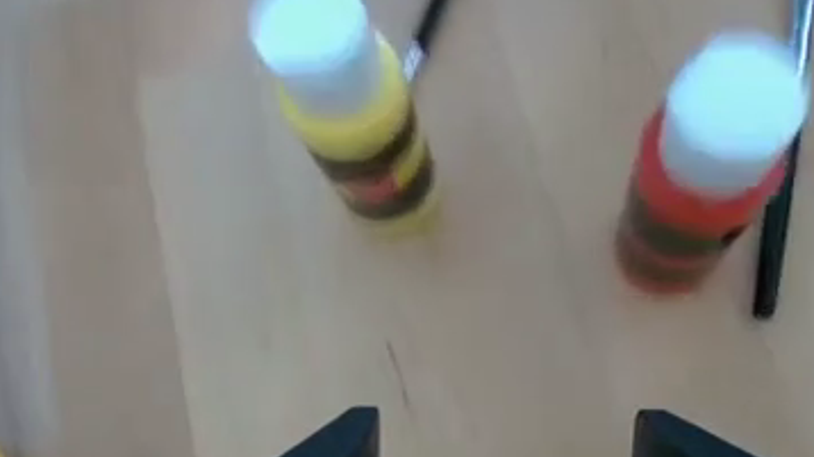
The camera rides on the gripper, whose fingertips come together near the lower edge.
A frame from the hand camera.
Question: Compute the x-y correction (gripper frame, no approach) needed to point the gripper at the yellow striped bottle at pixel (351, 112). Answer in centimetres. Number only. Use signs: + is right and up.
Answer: (-3.1, +4.0)

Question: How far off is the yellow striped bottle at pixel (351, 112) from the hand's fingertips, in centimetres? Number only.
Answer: 10.2

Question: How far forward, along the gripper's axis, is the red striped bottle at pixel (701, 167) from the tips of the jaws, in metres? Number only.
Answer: 0.057

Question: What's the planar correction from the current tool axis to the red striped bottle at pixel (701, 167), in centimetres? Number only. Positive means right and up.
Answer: (+4.5, +3.2)

